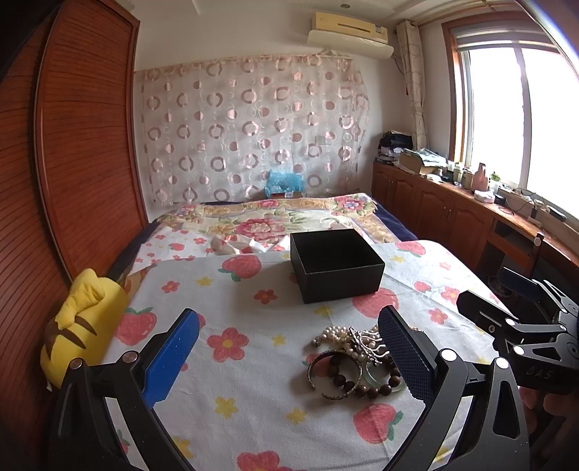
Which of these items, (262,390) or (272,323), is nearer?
(262,390)

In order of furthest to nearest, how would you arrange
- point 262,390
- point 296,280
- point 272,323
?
point 296,280 → point 272,323 → point 262,390

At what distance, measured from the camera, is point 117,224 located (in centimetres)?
87.3

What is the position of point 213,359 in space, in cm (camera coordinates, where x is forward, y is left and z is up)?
(23.8, 9.4, -14.0)

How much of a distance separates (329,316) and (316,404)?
0.444 feet

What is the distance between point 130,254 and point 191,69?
1823 millimetres

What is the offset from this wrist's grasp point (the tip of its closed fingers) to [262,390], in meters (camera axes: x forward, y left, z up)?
(0.076, 0.029, -0.122)

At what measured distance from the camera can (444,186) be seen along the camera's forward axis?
1294 millimetres

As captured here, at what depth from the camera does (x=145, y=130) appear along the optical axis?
1.628m

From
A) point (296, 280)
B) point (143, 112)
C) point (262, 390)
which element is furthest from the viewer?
point (143, 112)

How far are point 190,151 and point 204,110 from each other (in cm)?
42.3

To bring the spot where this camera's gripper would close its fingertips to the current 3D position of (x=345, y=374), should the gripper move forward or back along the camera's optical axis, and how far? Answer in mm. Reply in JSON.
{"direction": "forward", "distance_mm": 91}

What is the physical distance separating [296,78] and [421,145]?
1370mm

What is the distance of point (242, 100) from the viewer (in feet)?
5.617

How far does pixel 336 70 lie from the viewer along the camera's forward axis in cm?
165.3

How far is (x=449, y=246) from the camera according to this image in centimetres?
130.1

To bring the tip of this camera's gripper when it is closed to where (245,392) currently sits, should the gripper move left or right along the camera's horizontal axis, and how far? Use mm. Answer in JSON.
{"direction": "left", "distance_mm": 48}

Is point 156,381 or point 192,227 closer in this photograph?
point 156,381

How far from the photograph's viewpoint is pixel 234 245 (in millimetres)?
985

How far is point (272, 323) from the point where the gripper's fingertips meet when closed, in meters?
0.181

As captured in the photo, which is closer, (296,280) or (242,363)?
(242,363)

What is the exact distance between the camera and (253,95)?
67.07 inches

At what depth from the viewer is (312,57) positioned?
1564 millimetres

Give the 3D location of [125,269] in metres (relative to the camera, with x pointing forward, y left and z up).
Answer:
(0.722, 0.664, -0.093)

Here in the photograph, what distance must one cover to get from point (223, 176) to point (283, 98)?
3.129ft

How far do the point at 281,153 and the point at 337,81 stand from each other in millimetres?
961

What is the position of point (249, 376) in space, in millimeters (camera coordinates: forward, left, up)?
(222, 45, -149)
